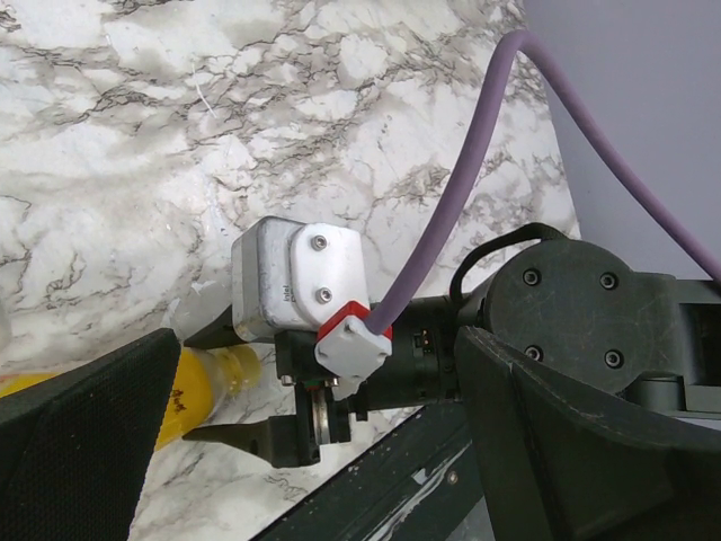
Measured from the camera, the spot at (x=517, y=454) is 4 inches away.
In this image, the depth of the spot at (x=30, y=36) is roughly 11 inches.
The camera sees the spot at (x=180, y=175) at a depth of 13 inches.
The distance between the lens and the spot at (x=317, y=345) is 7 inches.
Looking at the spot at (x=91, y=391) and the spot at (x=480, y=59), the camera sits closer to the spot at (x=91, y=391).
